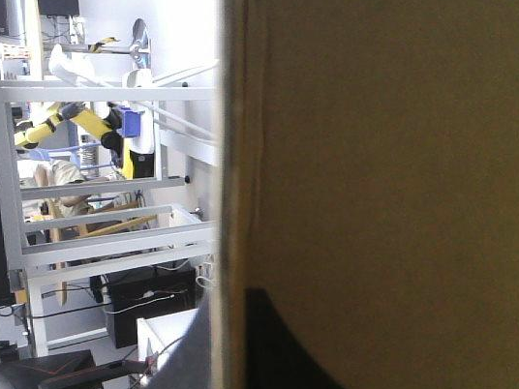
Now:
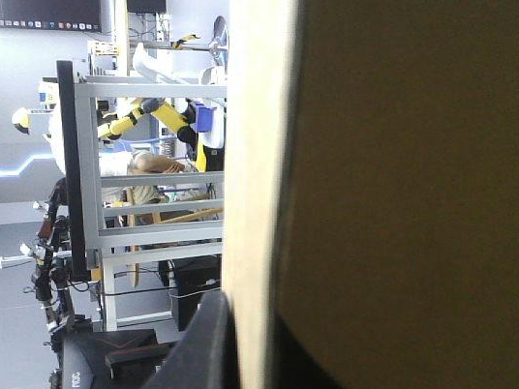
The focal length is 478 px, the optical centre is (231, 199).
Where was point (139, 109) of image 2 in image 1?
[58, 115]
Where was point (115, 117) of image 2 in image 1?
[30, 125]
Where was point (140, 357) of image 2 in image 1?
[78, 382]
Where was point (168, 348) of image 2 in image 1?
[110, 370]
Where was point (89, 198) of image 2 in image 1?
[9, 213]
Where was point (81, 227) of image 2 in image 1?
[2, 246]
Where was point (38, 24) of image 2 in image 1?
out of view
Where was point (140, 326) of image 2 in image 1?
[74, 348]
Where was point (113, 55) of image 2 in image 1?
[24, 59]
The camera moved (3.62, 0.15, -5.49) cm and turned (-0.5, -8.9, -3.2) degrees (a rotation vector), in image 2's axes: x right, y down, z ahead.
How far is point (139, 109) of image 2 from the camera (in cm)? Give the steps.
In image 1: (58, 115)
Lens distortion: small
Without the rotation = (58, 115) rotated by (0.5, 8.9, 3.2) degrees = (143, 107)
Parallax in x = 143 - 139 = 4 px, too small to triangulate
Depth ≈ 339.9 cm
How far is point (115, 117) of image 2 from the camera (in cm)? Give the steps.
In image 1: (30, 125)
Lens distortion: small
Without the rotation = (30, 125) rotated by (0.5, 8.9, 3.2) degrees = (117, 116)
Parallax in x = 117 - 115 = 2 px, too small to triangulate
Depth ≈ 353.3 cm
